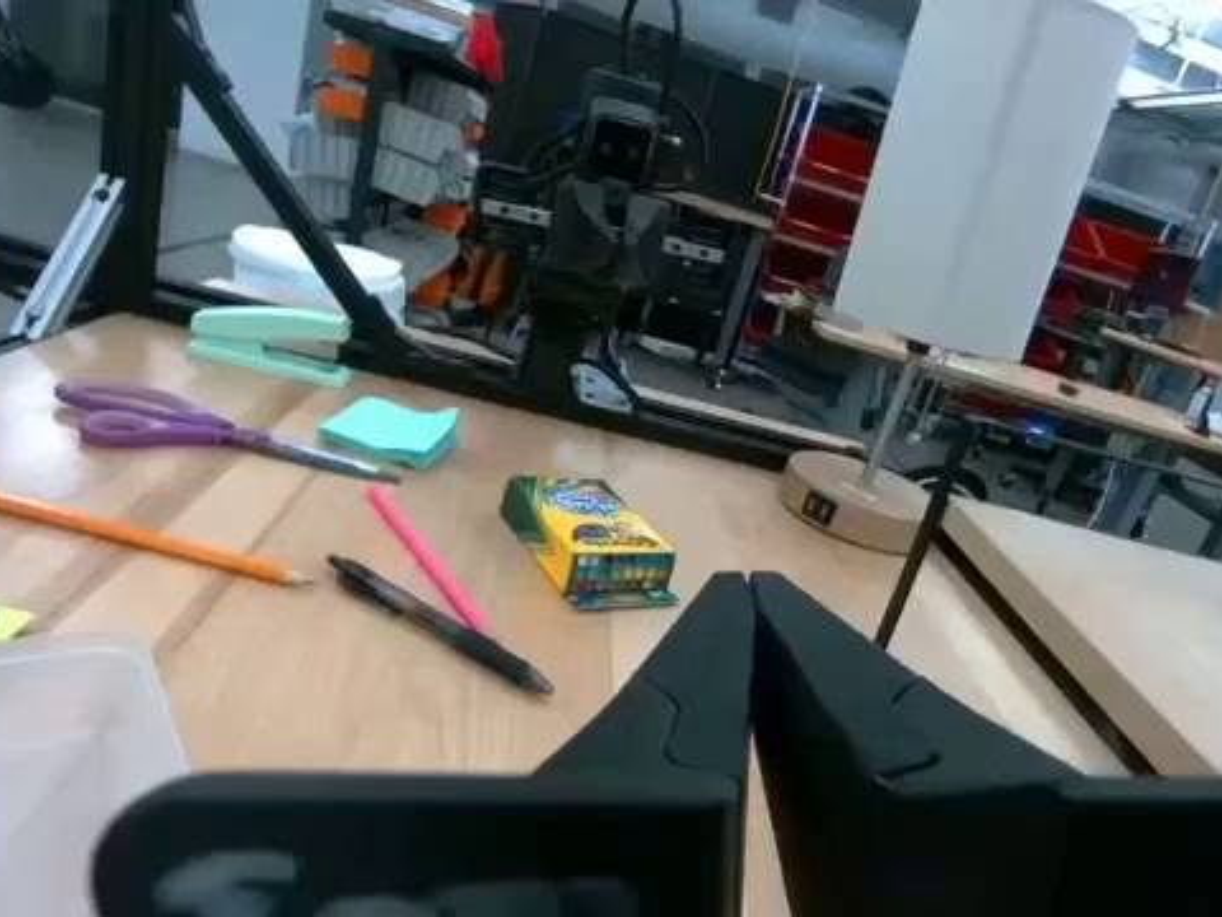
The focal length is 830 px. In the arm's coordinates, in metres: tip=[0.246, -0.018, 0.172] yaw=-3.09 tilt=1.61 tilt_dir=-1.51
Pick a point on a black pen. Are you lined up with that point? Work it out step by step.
Black pen: at (357, 576)
Going straight down, the gripper lands: below the image
Offset right in the image ≈ -0.121 m
Offset up in the image ≈ 0.274 m
Image right, in the arm's axes = (cos(yaw), sin(yaw)) = (cos(-3.09), sin(-3.09)) = (-0.999, -0.052)
Image up, in the arm's axes = (-sin(yaw), cos(yaw)) = (0.052, -0.999)
Move = offset right * image right + offset up * image up = -0.121 * (-0.999, -0.052) + 0.274 * (0.052, -0.999) = (0.135, -0.267) m
New position = tip + move = (0.246, -0.018) + (0.135, -0.267) = (0.381, -0.285) m
Length of the move = sqrt(0.135^2 + (-0.267)^2) = 0.299 m
Lined up (within 0.02 m)? 0.299 >= 0.02, so no
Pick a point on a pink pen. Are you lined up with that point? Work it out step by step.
Pink pen: at (390, 513)
Going straight down, the gripper lands: below the image
Offset right in the image ≈ -0.131 m
Offset up in the image ≈ 0.356 m
Image right, in the arm's axes = (cos(yaw), sin(yaw)) = (cos(-3.09), sin(-3.09)) = (-0.999, -0.052)
Image up, in the arm's axes = (-sin(yaw), cos(yaw)) = (0.052, -0.999)
Move = offset right * image right + offset up * image up = -0.131 * (-0.999, -0.052) + 0.356 * (0.052, -0.999) = (0.149, -0.349) m
New position = tip + move = (0.246, -0.018) + (0.149, -0.349) = (0.395, -0.367) m
Length of the move = sqrt(0.149^2 + (-0.349)^2) = 0.379 m
Lined up (within 0.02 m)? 0.379 >= 0.02, so no
